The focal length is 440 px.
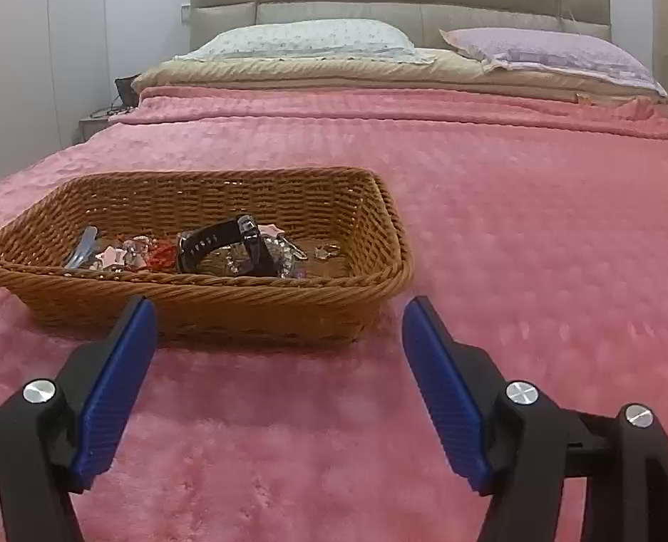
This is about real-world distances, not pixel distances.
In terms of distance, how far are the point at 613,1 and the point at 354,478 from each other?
2.402 metres

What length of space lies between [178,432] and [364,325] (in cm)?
12.5

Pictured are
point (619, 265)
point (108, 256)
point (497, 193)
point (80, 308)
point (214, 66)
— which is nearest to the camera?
point (80, 308)

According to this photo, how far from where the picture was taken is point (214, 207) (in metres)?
0.377

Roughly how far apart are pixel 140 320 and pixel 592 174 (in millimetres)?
699

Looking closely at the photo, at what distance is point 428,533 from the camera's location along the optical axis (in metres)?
0.161

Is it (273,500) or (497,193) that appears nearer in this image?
(273,500)

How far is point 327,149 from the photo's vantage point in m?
0.693

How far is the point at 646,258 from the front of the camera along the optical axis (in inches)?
14.13

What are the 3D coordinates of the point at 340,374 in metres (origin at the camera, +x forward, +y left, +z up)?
(0.251, -0.005, -0.061)

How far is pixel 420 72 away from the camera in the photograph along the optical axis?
1.094 m

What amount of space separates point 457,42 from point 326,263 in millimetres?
1283

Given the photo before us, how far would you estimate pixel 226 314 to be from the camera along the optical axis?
242 mm

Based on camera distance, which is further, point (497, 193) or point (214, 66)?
point (214, 66)

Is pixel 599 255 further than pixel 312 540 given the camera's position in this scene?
Yes

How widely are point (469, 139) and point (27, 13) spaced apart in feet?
5.191

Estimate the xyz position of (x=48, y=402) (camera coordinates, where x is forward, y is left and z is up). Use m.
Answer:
(0.067, 0.051, -0.027)

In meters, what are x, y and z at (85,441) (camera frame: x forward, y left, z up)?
(0.066, 0.043, -0.033)

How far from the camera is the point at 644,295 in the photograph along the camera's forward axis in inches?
12.08

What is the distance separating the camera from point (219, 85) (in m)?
1.098

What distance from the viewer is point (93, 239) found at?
331 millimetres

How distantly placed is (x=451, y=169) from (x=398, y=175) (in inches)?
3.53

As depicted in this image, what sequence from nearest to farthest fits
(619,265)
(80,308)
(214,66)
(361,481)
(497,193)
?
(361,481) → (80,308) → (619,265) → (497,193) → (214,66)
